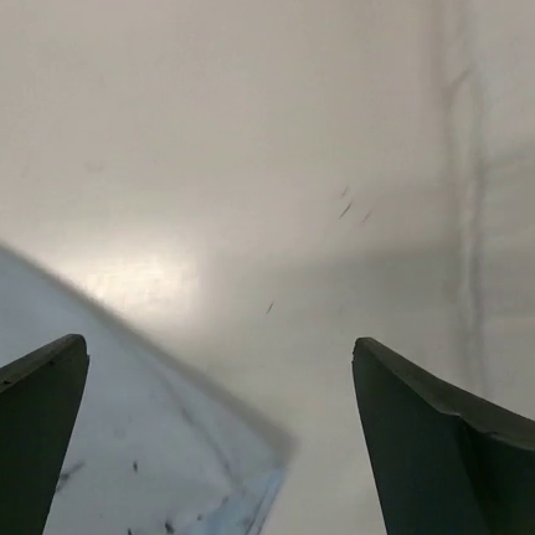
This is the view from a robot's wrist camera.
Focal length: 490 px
Work out how far the fabric at pixel <169, 484> is from the camera's viewpoint. In m, please.
Answer: 0.335
side-to-side offset of the fabric at pixel <169, 484> from fingertips
In m, please. Use signs: + is right.
Answer: -0.041
